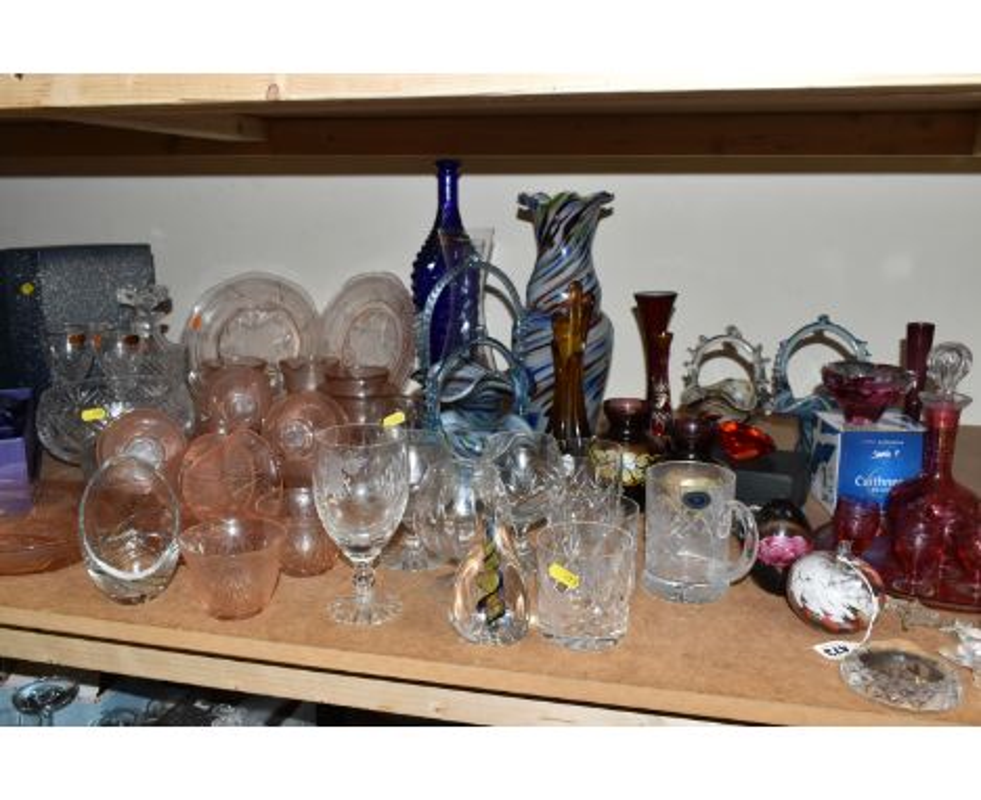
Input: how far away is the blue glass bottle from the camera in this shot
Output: about 5 feet
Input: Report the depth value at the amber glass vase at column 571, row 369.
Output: about 5 feet
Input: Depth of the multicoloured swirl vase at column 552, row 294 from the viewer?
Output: about 5 feet
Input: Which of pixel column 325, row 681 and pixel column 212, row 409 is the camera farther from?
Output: pixel column 212, row 409
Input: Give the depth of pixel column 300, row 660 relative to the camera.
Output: about 4 feet
